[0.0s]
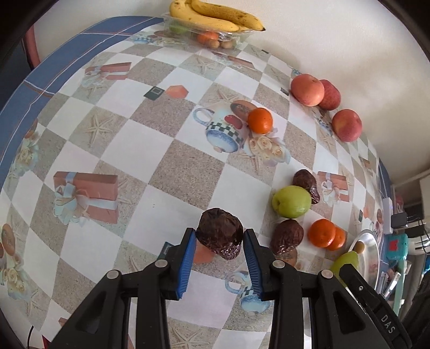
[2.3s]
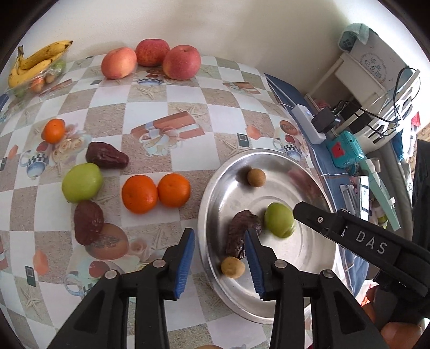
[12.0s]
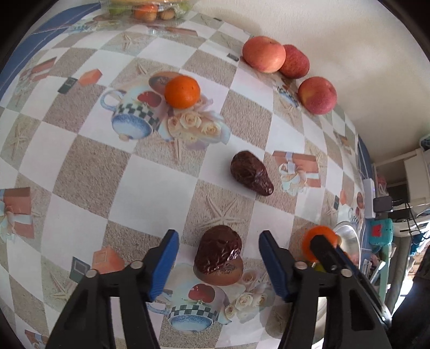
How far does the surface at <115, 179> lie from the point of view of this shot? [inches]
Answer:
5
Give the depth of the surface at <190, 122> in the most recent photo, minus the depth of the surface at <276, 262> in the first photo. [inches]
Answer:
3
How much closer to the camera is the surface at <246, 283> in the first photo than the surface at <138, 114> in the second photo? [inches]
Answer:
2
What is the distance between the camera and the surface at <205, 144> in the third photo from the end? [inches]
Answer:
7
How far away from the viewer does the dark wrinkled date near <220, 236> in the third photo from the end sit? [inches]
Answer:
4
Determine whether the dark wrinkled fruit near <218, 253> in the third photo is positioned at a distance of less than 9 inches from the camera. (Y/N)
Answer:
Y
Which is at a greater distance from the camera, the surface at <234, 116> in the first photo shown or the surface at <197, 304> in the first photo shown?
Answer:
surface at <234, 116> in the first photo shown
